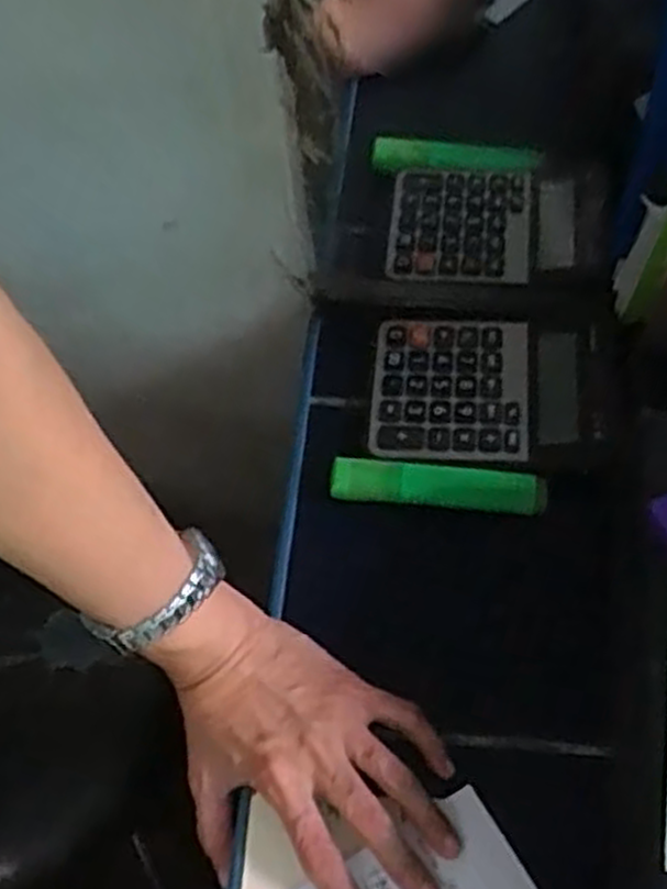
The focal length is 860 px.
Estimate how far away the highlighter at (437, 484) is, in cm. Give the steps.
Edge pixels: (329, 478), (546, 496)
Physical size ≈ 12.0 cm
Size in pixels = sqrt((546 - 329)^2 + (496 - 478)^2) = 218 px
Depth = focal length * physical size / size in pixels = 860 * 12.0 / 218 = 47.3 cm
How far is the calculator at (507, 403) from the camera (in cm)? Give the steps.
Edge pixels: (370, 388), (617, 400)
Physical size ≈ 14.2 cm
Size in pixels = sqrt((617 - 370)^2 + (400 - 388)^2) = 247 px
Depth = focal length * physical size / size in pixels = 860 * 14.2 / 247 = 49.4 cm
